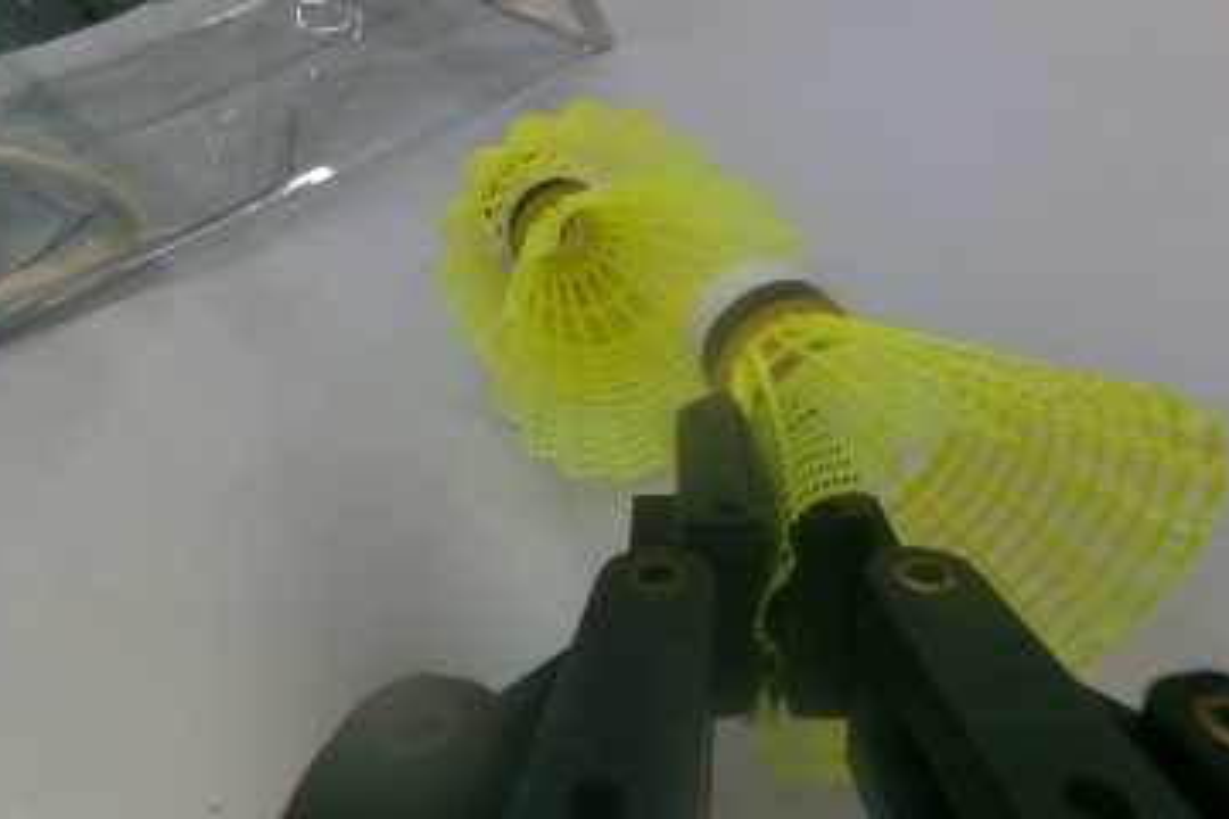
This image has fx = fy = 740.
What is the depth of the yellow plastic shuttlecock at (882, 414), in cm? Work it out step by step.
Actual size ≈ 8.5 cm
Edges: (694, 325), (1190, 561)
Size in the image = √((1190 - 694)² + (561 - 325)²) = 549 px
Distance = focal length × actual size / size in the image = 740 × 8.5 / 549 = 11.5 cm
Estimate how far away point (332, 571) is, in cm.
15.5
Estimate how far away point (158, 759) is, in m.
0.134
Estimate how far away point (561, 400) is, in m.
0.158
